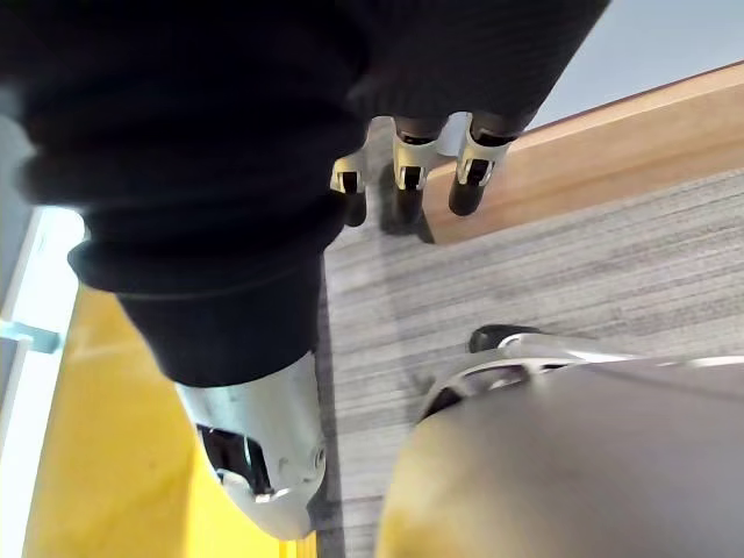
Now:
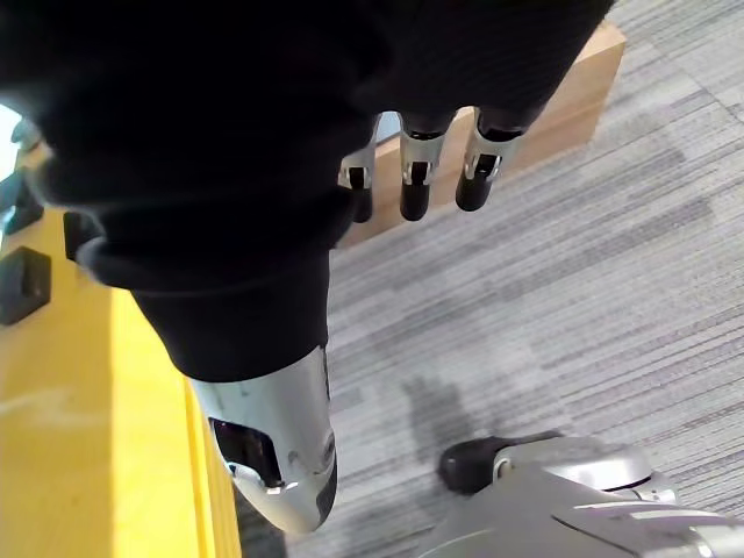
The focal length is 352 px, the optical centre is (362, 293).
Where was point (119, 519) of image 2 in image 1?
[190, 489]
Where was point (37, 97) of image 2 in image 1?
on the gripper
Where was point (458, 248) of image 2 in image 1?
[583, 264]
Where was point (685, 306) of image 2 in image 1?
out of view
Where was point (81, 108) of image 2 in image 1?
on the gripper
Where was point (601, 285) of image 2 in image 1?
out of view
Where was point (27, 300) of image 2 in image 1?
hidden
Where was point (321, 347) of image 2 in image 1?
on the gripper
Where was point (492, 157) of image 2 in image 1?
on the gripper
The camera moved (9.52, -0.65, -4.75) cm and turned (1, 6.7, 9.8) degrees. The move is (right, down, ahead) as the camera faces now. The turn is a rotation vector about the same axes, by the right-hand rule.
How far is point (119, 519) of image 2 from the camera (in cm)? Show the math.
Same point in image 1: (190, 489)
Lens distortion: small
Without the rotation = (190, 489) rotated by (-1, -6.7, -9.8) degrees = (174, 542)
Parallax in x = 174 - 119 = 55 px
Pixels from centre = 174 - 362 = -188 px
Depth = (focal length * move right - pixels from centre * move ahead) / parallax = (352 * 9.52 - (-188) * (-4.75)) / 55 = (3351.04 - 893) / 55 = 2458.04 / 55 = 44.7 cm
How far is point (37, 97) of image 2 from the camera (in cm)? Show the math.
Same point in image 1: it moves with the camera, so can't triangulate
Estimated depth ~ 3.8 cm
